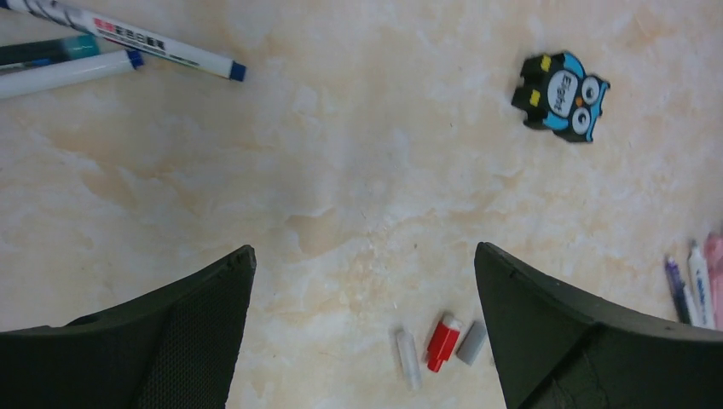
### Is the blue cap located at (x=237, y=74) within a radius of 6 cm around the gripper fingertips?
No.

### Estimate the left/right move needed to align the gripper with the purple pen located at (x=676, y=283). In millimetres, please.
For the purple pen located at (x=676, y=283): 299 mm right.

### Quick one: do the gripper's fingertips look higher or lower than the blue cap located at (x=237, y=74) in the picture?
The gripper's fingertips are lower in the picture.

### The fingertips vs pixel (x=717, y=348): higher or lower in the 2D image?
In the 2D image, the fingertips appear higher than pixel (x=717, y=348).

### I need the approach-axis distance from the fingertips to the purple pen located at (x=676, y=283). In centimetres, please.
Close to 8.9 cm.

